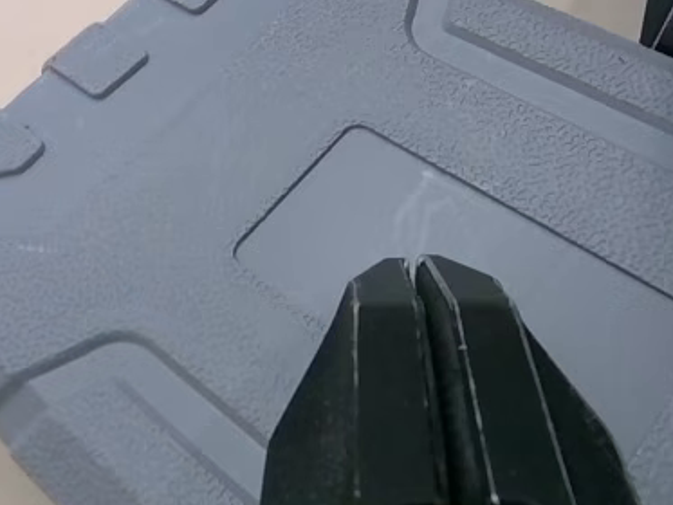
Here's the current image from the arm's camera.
Need depth of the surface at x=58, y=312 from the camera. Measure in inches.

4.2 inches

Distance of the lid at x=556, y=118 from the lens? Measure in inches.

4.5 inches

What is the depth value of the surface at x=659, y=92? Measure in inches.

4.4 inches

Which is more close to camera, the surface at x=531, y=188 or the surface at x=174, y=62?

the surface at x=531, y=188

Say how far the surface at x=659, y=92 is from the lid at x=556, y=118. Measure in inches.

0.7 inches

is the surface at x=100, y=276 further away than 3 inches from cam

yes

So how far away from us is the surface at x=18, y=253 in this picture? Measure in inches.

4.5 inches

Estimate depth: the surface at x=601, y=220. Measure in inches.

4.0 inches

